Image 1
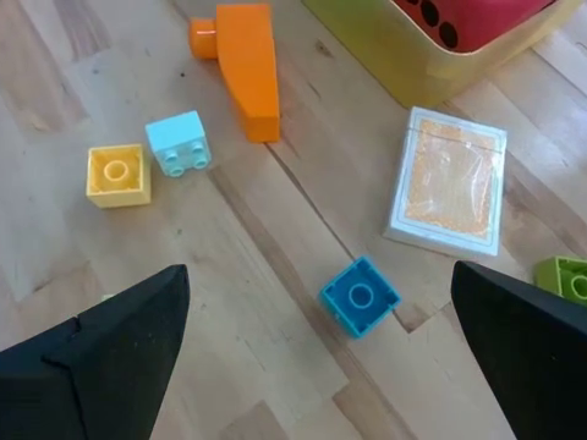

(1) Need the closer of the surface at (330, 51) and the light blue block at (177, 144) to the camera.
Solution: The light blue block at (177, 144).
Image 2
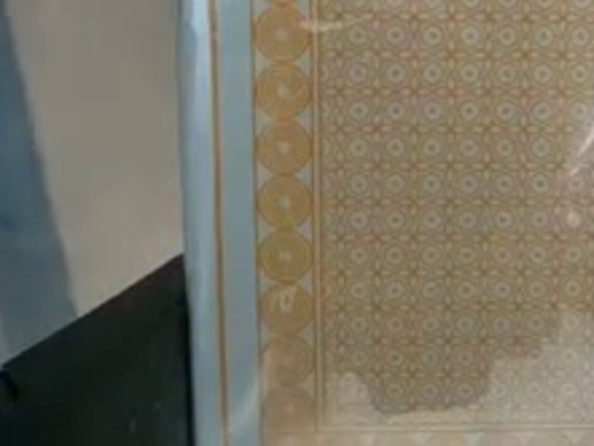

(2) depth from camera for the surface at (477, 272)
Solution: 9 cm.
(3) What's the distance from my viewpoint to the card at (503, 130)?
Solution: 9 cm.
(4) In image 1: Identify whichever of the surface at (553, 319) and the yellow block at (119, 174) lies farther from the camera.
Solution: The yellow block at (119, 174).
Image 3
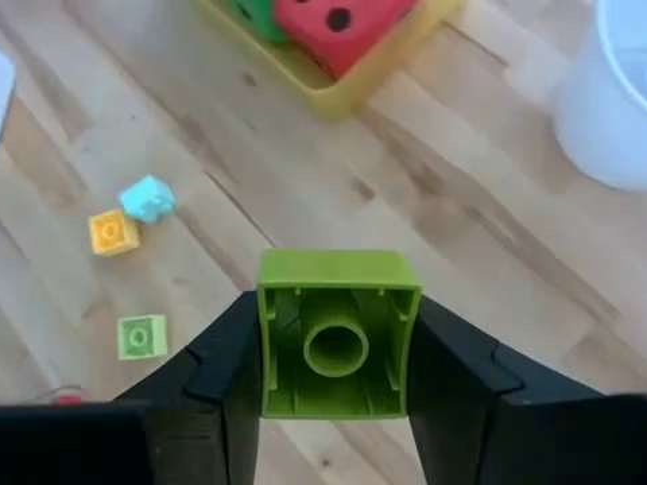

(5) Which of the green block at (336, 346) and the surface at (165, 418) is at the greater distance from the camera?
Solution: The green block at (336, 346).
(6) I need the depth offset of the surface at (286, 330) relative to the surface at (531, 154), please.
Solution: -24 cm.
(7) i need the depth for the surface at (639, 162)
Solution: 27 cm.
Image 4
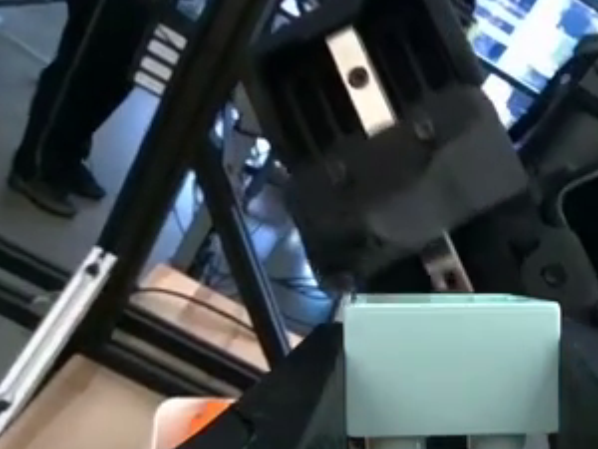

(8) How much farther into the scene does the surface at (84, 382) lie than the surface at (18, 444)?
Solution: 8 cm.
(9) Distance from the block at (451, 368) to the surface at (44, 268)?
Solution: 60 cm.
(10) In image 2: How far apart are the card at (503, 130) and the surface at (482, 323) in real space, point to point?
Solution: 2 cm.
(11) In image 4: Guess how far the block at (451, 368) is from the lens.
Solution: 9 cm.
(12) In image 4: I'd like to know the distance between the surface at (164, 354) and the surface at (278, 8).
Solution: 34 cm.
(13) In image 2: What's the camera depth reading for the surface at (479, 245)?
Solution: 9 cm.
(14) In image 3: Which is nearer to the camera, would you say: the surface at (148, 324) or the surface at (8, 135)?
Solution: The surface at (148, 324).
